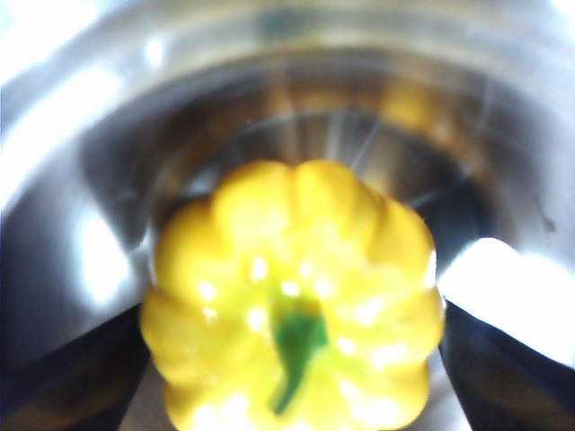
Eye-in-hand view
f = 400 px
[request] Point the gripper at the yellow pumpkin: going by the camera picture, up or down? Reply in plain English.
[reply] The answer is up.
